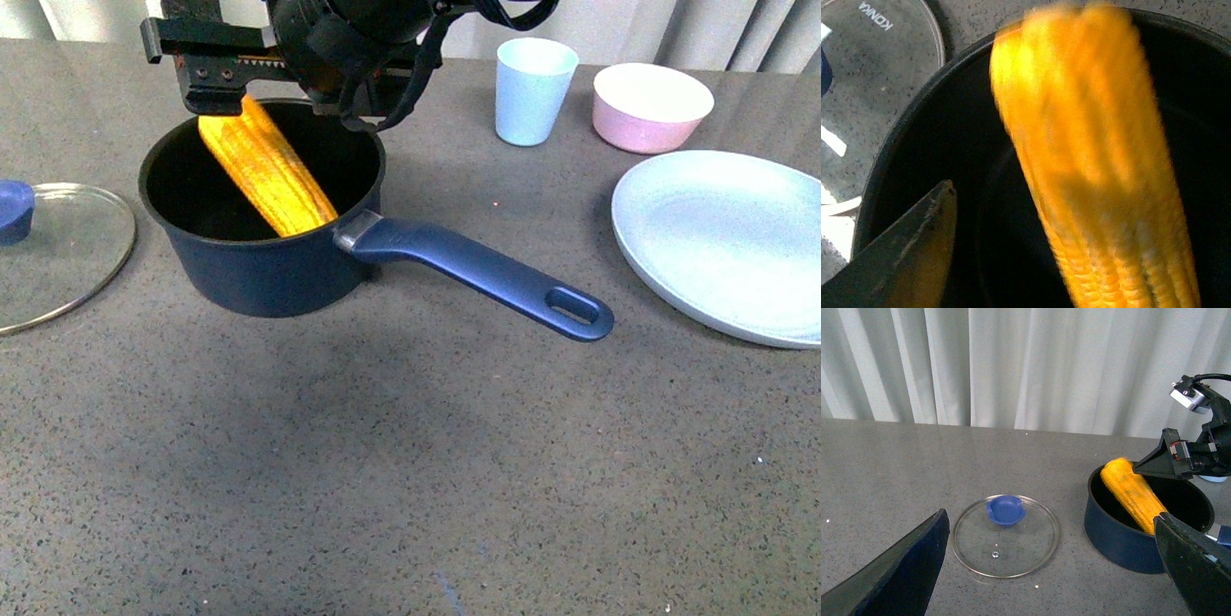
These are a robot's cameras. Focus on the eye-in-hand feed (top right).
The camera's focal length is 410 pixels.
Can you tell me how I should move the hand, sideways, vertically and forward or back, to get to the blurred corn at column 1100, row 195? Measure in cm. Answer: right: 0 cm; down: 2 cm; forward: 2 cm
